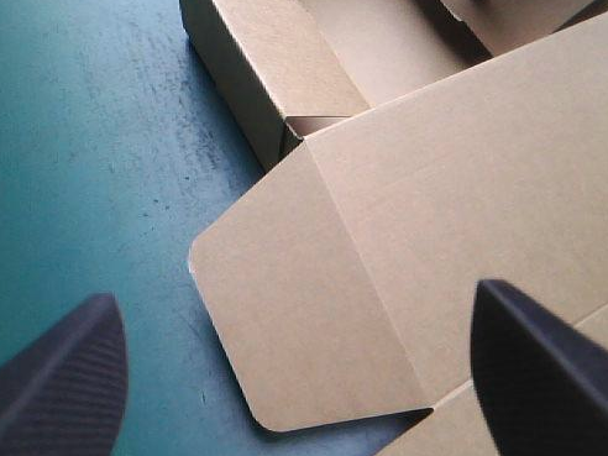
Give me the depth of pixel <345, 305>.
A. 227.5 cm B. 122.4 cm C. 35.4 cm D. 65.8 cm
C.
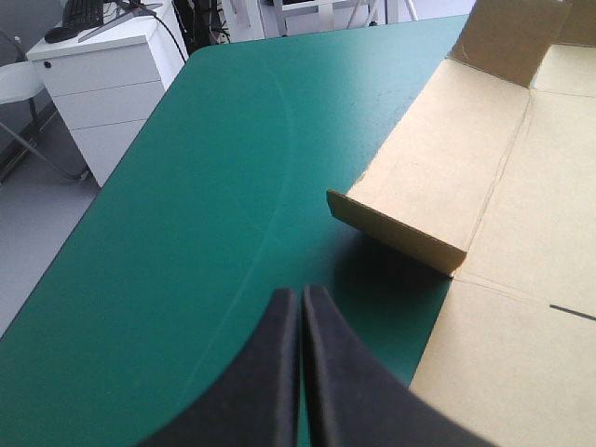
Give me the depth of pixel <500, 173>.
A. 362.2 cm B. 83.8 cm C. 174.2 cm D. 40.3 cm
D.
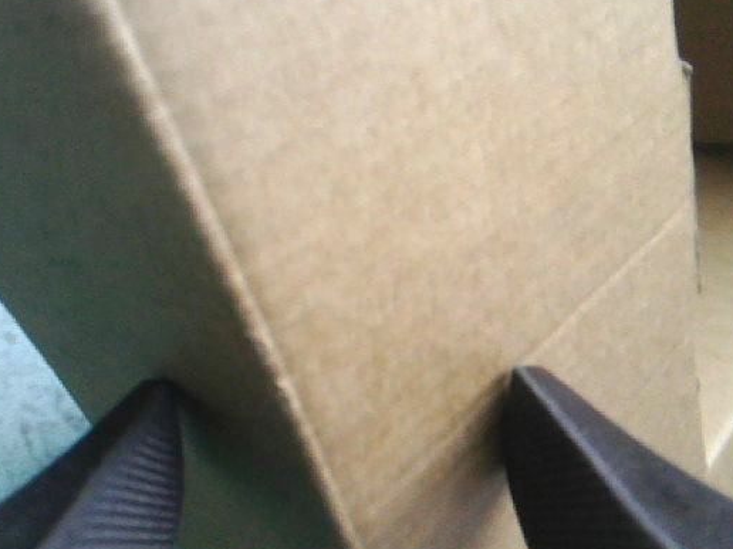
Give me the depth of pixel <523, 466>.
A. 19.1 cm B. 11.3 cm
B.
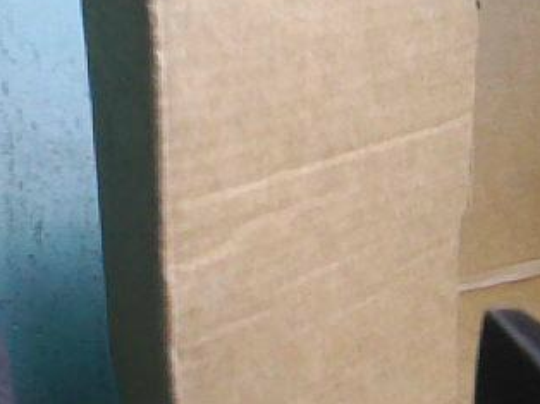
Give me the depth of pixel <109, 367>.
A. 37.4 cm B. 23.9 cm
A.
